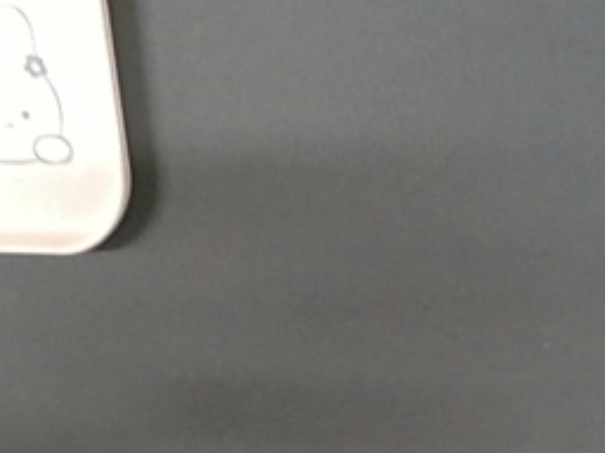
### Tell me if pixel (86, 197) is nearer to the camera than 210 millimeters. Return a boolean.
False

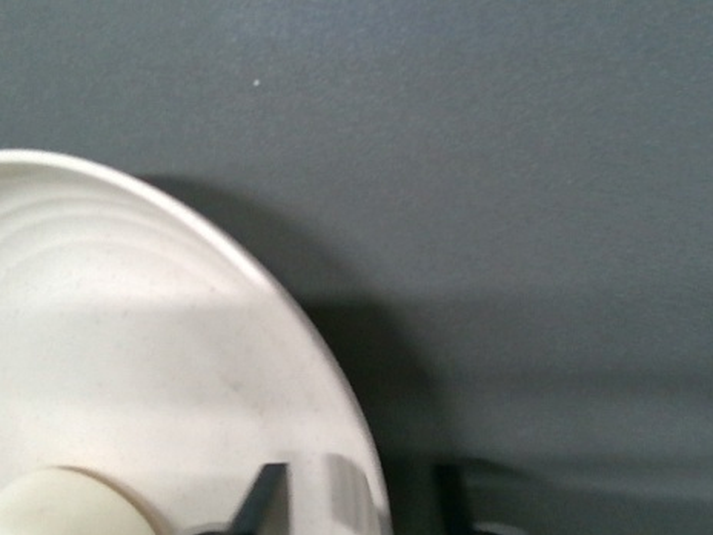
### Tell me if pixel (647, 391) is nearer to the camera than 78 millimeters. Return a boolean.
False

